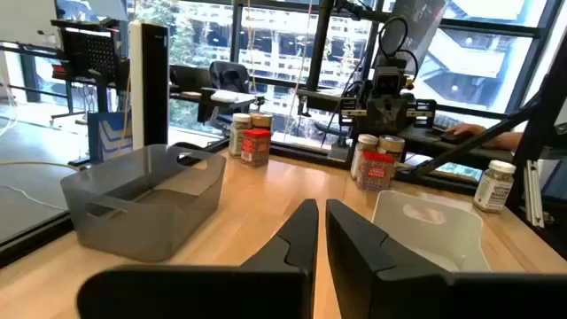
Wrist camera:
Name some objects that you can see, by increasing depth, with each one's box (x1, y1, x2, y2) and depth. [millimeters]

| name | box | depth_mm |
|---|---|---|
| white plastic bin | [372, 191, 490, 272] | 407 |
| gray plastic bin | [61, 144, 226, 261] | 468 |
| spice jar with white lid | [473, 160, 517, 213] | 591 |
| red spice container | [241, 128, 271, 167] | 673 |
| spice jar with white lid | [229, 113, 252, 157] | 700 |
| spice jar with tan lid | [251, 113, 272, 131] | 715 |
| black computer mouse | [440, 132, 474, 144] | 968 |
| black office chair | [209, 61, 250, 129] | 2953 |

